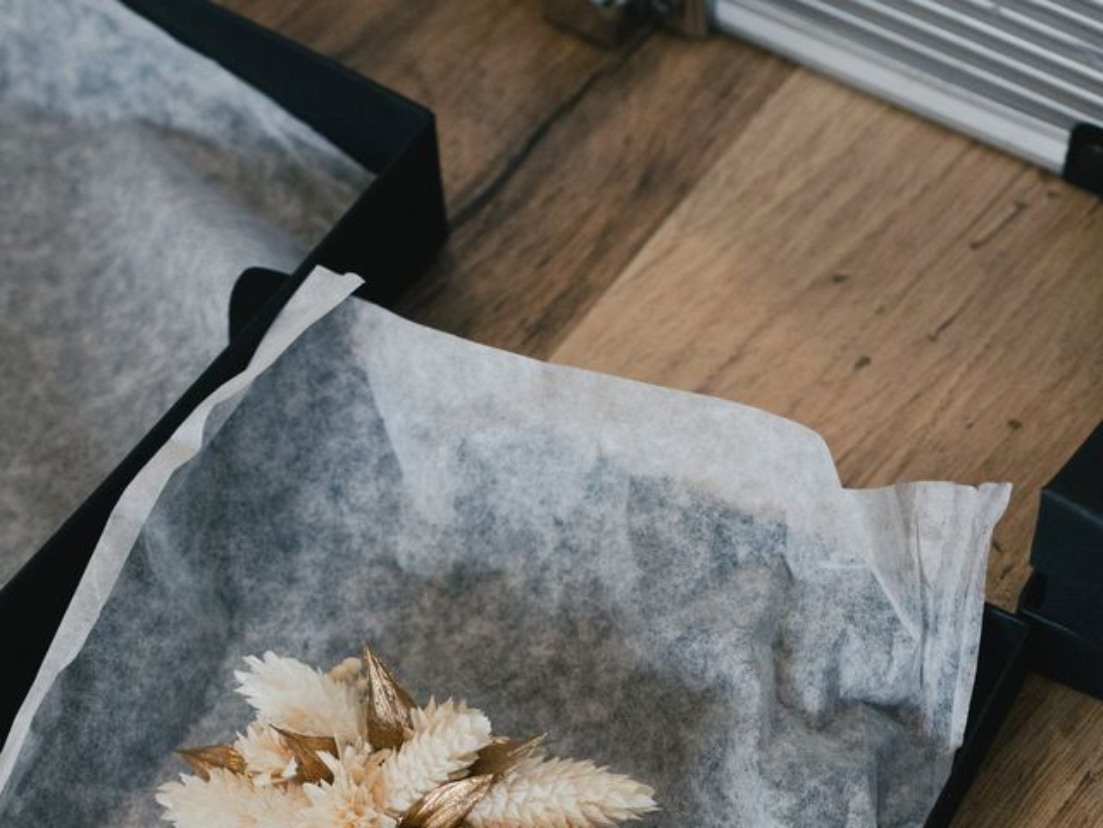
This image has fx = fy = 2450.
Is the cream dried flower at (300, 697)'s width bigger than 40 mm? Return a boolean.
False
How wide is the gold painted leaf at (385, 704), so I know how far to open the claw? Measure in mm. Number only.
15
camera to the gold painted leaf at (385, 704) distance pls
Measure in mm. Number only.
763
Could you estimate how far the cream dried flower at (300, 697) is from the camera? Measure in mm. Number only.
754
